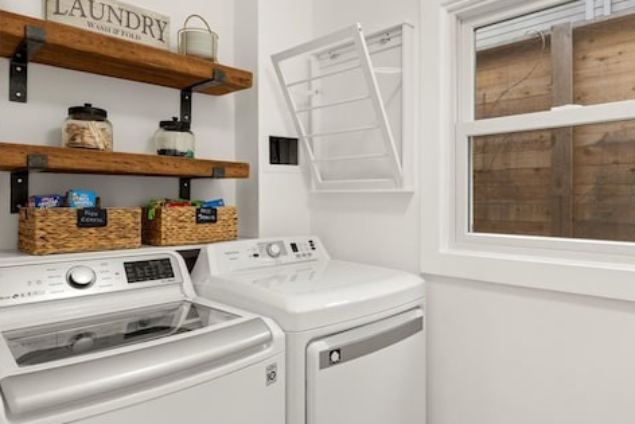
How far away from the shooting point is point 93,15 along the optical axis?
6.13 feet

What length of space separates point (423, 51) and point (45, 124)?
5.22ft

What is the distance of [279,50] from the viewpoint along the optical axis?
2.41 m

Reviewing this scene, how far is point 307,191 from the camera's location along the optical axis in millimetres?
2538

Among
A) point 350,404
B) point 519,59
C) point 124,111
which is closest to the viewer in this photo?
point 350,404

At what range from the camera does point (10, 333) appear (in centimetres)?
133

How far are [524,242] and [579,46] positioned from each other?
0.76m

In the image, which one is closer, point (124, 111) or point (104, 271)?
point (104, 271)

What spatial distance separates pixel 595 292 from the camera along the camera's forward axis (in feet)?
4.78

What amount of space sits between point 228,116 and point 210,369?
155 centimetres

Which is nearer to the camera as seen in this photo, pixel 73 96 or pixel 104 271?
pixel 104 271

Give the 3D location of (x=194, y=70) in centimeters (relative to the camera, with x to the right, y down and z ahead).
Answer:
(-52, -60, 198)

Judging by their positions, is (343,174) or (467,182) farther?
(343,174)

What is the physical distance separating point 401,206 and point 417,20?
83cm

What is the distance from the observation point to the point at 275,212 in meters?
2.37

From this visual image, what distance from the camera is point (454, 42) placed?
6.26 feet

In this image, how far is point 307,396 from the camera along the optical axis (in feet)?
4.65

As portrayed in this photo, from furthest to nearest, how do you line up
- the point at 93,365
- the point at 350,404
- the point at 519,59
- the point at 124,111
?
the point at 124,111 → the point at 519,59 → the point at 350,404 → the point at 93,365

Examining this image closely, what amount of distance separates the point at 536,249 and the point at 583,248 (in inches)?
6.7

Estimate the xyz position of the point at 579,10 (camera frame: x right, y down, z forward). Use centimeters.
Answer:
(97, -75, 162)

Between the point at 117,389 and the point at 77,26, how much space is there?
4.67 ft

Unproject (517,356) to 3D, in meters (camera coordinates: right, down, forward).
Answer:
(0.77, 0.55, 1.69)

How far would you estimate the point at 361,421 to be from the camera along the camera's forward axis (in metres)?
1.54
